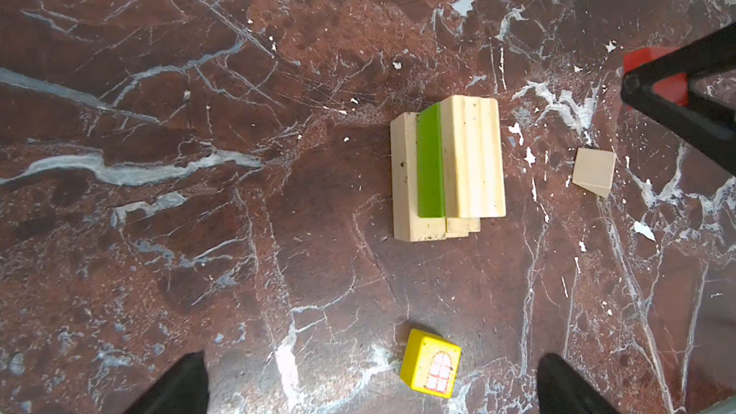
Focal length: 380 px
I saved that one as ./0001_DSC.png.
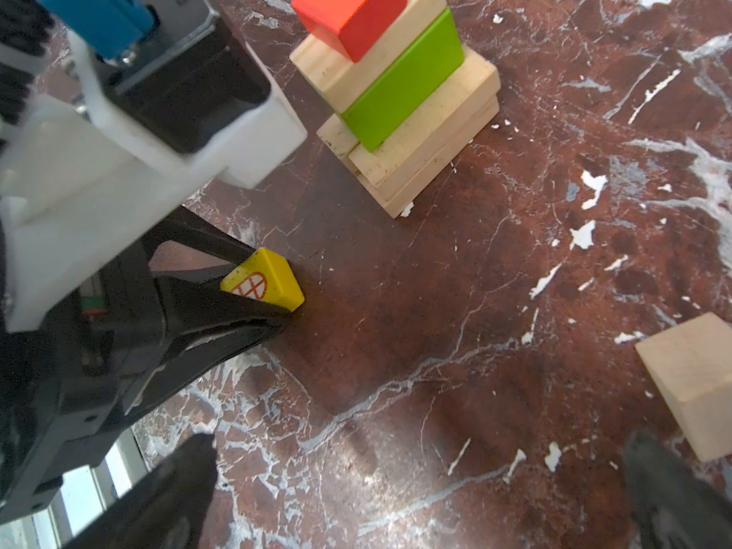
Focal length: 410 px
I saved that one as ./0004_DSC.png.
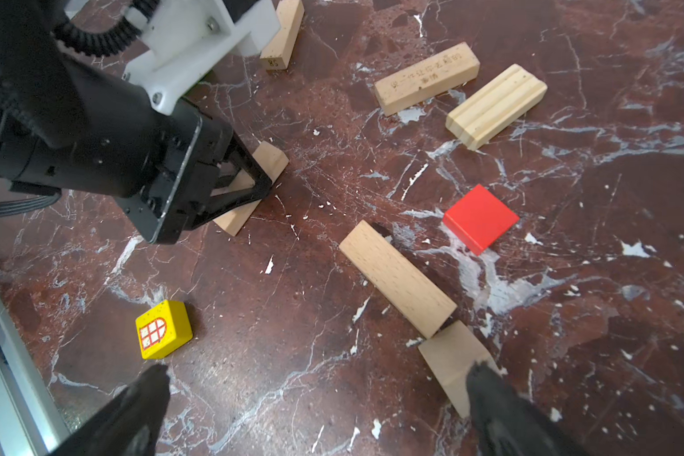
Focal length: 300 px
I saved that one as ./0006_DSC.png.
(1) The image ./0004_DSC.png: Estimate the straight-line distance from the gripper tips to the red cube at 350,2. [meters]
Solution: Roughly 0.131 metres
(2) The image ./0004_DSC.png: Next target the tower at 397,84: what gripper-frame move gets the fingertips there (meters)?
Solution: Left 0.005 metres, up 0.057 metres, forward 0.117 metres
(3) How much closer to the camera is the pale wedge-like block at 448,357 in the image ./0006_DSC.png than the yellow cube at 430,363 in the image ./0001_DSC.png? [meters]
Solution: 0.064 metres
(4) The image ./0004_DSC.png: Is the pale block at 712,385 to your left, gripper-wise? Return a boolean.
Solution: False
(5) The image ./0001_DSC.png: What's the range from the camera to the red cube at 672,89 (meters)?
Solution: Roughly 0.205 metres
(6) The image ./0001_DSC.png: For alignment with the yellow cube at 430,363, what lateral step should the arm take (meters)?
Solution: Right 0.035 metres
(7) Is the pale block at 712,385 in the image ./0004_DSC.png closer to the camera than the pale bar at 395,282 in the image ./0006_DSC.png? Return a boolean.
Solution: True
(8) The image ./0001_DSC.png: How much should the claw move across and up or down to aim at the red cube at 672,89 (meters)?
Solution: Right 0.164 metres, up 0.030 metres
